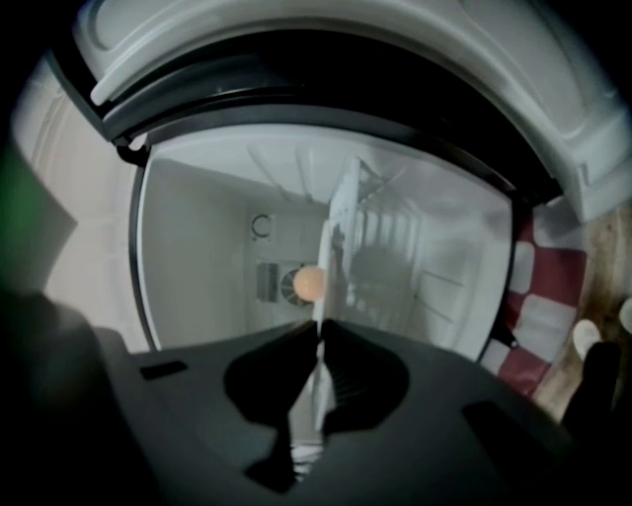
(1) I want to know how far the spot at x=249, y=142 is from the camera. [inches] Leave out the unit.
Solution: 4
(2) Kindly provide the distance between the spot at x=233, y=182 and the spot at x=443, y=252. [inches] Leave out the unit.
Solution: 14
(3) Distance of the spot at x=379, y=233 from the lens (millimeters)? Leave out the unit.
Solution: 299
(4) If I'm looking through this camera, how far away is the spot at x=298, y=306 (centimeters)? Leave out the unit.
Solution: 31
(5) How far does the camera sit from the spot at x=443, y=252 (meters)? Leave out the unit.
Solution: 0.22
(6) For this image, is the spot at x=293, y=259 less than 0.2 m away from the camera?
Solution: No.
